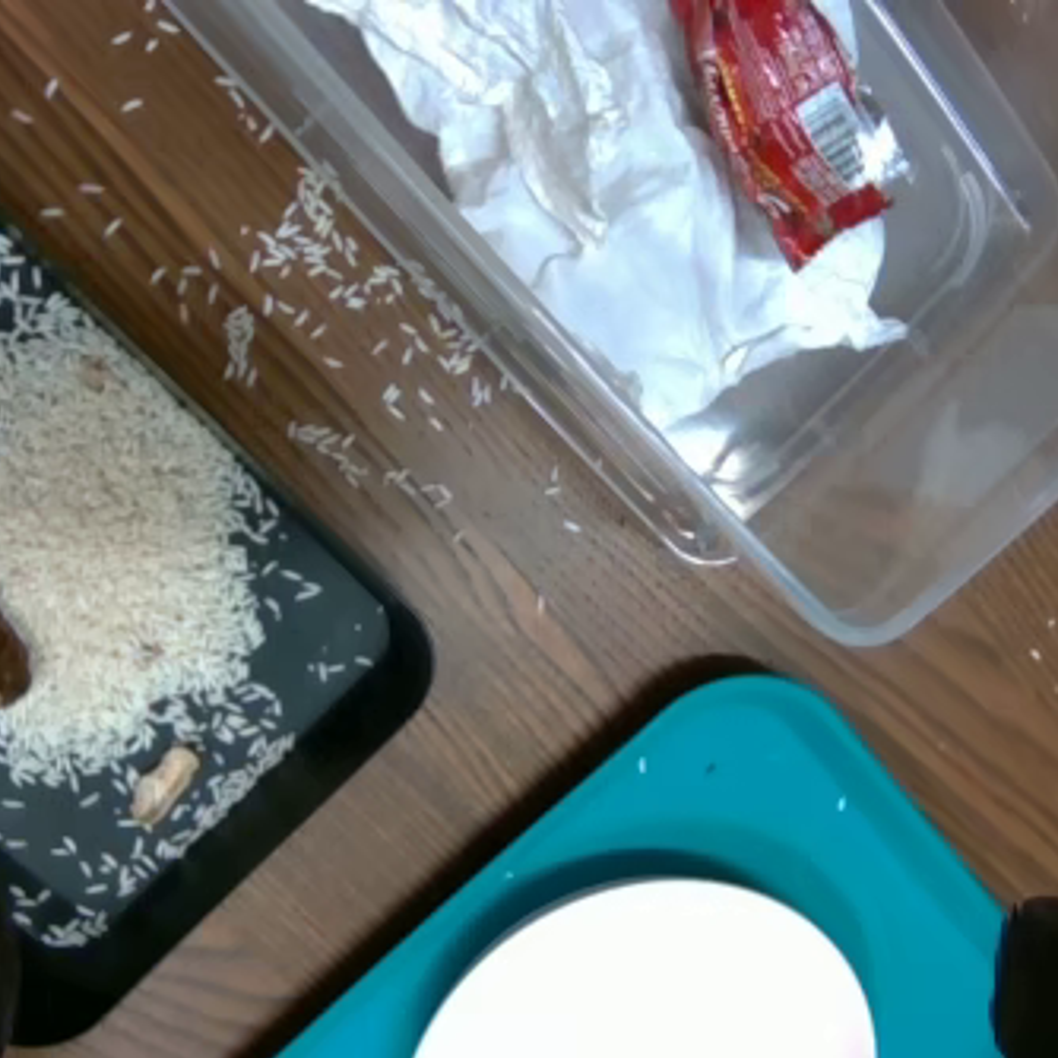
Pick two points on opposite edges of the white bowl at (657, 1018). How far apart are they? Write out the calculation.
Actual size ≈ 16.7 cm
Opposite edges: (441, 1010), (866, 1010)
Size in the image = 866 - 441 = 425 px
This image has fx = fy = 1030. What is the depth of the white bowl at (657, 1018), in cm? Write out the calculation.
Distance from the camera = focal length × actual size / size in the image = 1030 × 16.7 / 425 = 40.5 cm
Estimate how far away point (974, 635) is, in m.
0.401
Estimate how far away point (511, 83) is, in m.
0.298
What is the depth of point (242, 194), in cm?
31.6
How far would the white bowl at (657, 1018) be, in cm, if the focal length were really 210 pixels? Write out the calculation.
Distance from the camera = focal length × actual size / size in the image = 210 × 16.7 / 425 = 8.3 cm
